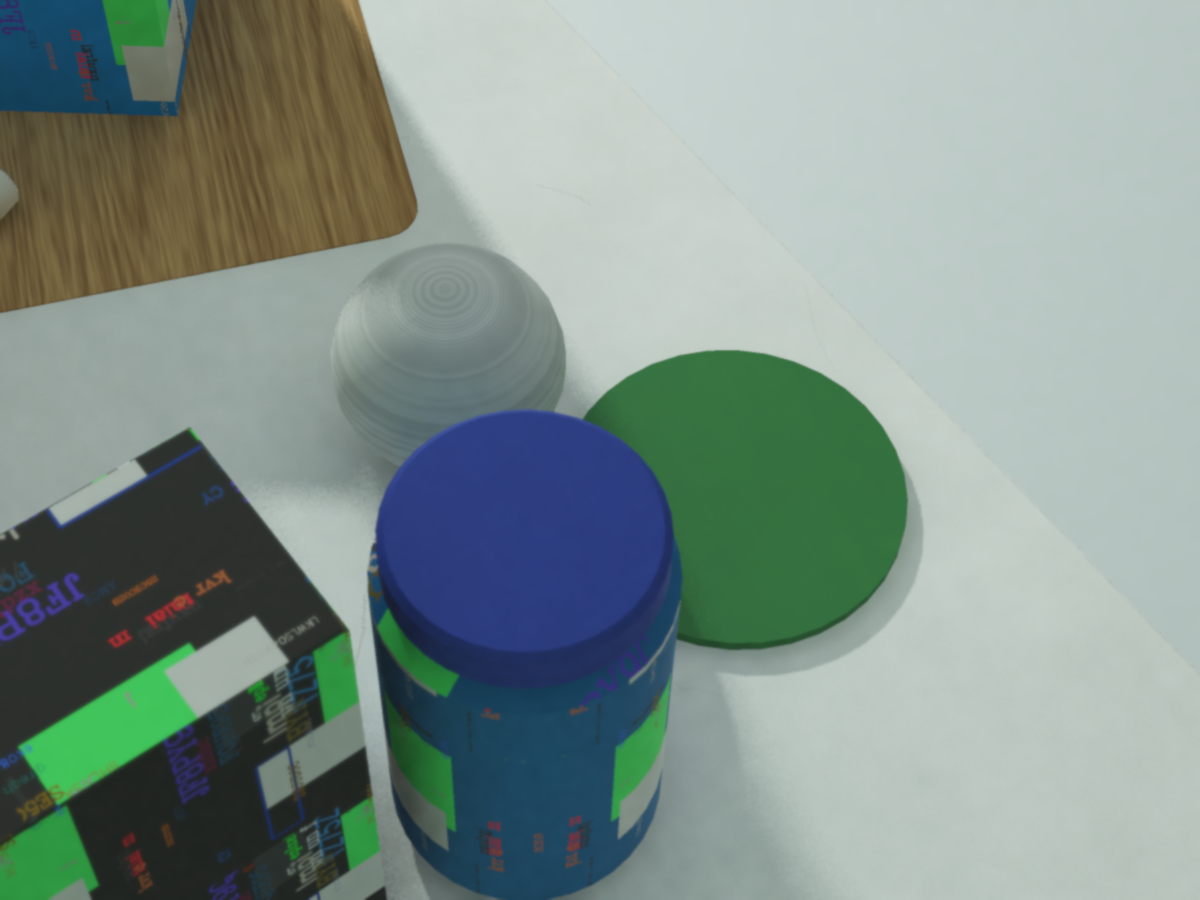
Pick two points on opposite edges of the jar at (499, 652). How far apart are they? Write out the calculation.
Physical size ≈ 6.9 cm
Opposite edges: (373, 640), (672, 669)
Apparent size = √((672 − 373)² + (669 − 640)²) = 300 px
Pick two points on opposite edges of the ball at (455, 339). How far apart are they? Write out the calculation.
Physical size ≈ 6.4 cm
Opposite edges: (333, 383), (551, 305)
Apparent size = √((551 − 333)² + (383 − 305)²) = 232 px
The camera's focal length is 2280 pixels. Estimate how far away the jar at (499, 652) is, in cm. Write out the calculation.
Distance from the camera = focal length × physical size ÷ apparent size = 2280 × 6.9 ÷ 300 = 52.4 cm
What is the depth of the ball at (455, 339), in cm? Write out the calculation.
Distance from the camera = focal length × physical size ÷ apparent size = 2280 × 6.4 ÷ 232 = 62.9 cm
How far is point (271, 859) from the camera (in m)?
0.500
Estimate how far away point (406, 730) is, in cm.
53.5
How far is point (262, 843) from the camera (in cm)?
49.1
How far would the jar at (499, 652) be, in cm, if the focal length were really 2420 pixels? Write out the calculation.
Distance from the camera = focal length × physical size ÷ apparent size = 2420 × 6.9 ÷ 300 = 55.7 cm
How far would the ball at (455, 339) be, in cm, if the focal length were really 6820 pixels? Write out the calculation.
Distance from the camera = focal length × physical size ÷ apparent size = 6820 × 6.4 ÷ 232 = 188.1 cm
